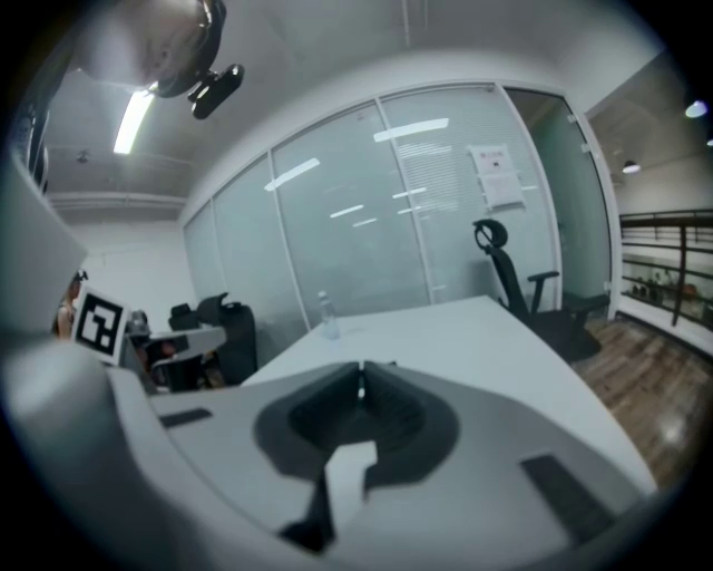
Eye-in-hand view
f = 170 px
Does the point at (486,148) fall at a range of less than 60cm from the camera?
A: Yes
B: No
B
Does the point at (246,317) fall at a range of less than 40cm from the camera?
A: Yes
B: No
B
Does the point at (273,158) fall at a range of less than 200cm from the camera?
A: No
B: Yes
B
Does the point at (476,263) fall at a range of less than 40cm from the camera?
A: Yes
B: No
B
